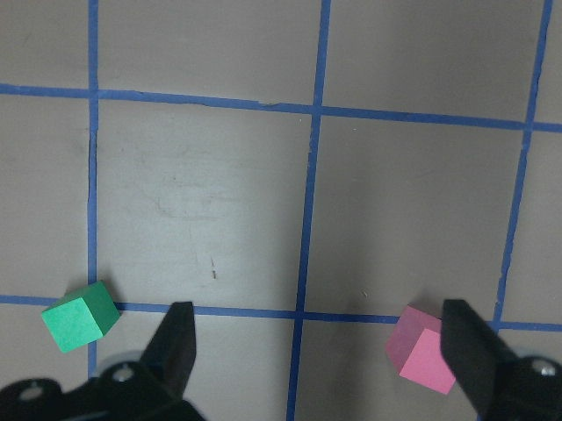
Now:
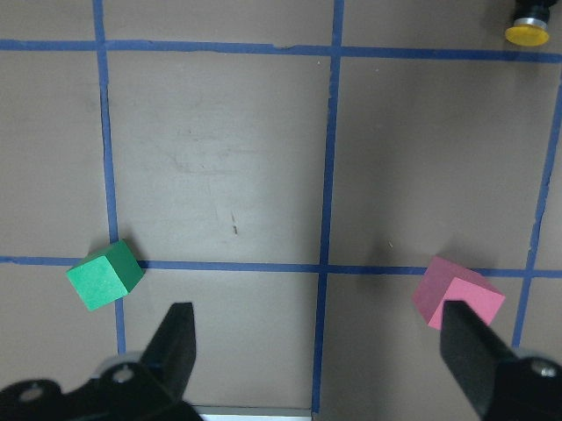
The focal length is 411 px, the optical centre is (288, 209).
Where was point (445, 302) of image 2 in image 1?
on the gripper
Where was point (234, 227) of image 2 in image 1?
[213, 272]
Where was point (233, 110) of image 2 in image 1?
[217, 160]
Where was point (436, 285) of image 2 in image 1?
[408, 335]
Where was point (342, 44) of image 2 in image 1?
[323, 104]
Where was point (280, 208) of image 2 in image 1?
[259, 255]
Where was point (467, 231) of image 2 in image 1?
[438, 282]
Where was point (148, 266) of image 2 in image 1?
[125, 308]
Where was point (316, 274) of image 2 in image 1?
[292, 321]
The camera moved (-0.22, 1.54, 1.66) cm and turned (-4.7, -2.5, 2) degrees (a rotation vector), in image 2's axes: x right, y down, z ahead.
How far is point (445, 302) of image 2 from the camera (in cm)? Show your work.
In image 1: it moves with the camera, so can't triangulate
Depth by eye ≈ 14.2 cm
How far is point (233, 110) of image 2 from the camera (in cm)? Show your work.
In image 1: (217, 160)
Lens distortion: small
With the camera's turn undone = (217, 160) rotated by (4.7, 2.5, -2) degrees = (232, 128)
Shift in y = 128 - 110 = 18 px
Pixels from centre = 128 - 209 = -81 px
Depth = (focal length × move down - pixels from centre × move ahead) / shift = (411 × 1.54 - (-81) × 1.66) / 18 = (632.94 - (-134.46)) / 18 = 767.4 / 18 = 42.6 cm
